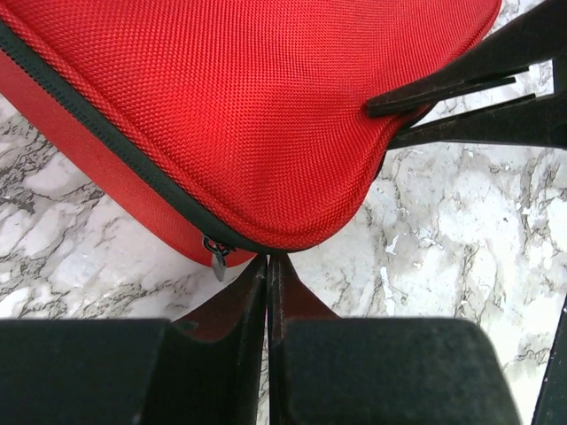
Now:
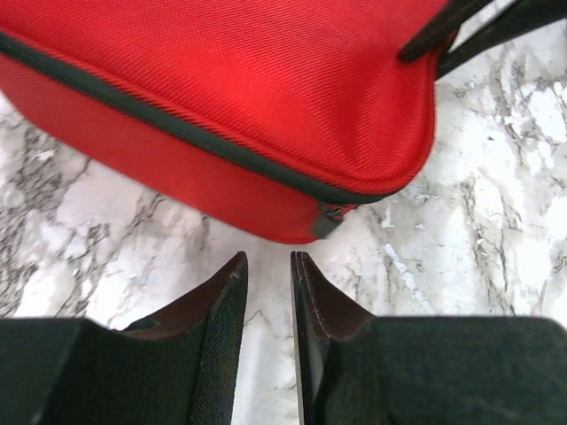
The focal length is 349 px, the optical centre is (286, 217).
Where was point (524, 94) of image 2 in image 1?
[548, 196]
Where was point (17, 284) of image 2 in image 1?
[50, 150]
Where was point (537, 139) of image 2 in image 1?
[544, 238]
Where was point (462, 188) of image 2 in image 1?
[465, 249]
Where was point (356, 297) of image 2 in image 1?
[338, 301]
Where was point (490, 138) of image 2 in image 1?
[505, 219]
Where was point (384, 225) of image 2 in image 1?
[387, 249]
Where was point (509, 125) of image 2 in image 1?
[525, 216]
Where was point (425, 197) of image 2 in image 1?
[431, 243]
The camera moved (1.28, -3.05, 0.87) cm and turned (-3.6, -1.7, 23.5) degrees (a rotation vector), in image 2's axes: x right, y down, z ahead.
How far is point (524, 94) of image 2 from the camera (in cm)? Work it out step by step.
Match in image 1: (548, 196)
Lens distortion: small
Without the rotation = (548, 196) rotated by (3.6, 1.7, -23.5) degrees = (532, 65)
Shift in y = 65 - 94 = -29 px
Pixels from centre = 65 - 217 = -152 px
Depth = (focal length * move down - pixels from centre * move ahead) / shift = (349 * (-3.05) - (-152) * 0.87) / (-29) = (-1064.45 - (-132.24)) / (-29) = -932.21 / (-29) = 32.1 cm
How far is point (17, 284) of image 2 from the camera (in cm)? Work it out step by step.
Match in image 1: (50, 150)
Lens distortion: small
Without the rotation = (50, 150) rotated by (3.6, 1.7, -23.5) degrees = (52, 226)
Shift in y = 226 - 284 = -58 px
Pixels from centre = 226 - 217 = 9 px
Depth = (focal length * move down - pixels from centre * move ahead) / shift = (349 * (-3.05) - 9 * 0.87) / (-58) = (-1064.45 - 7.83) / (-58) = -1072.28 / (-58) = 18.5 cm
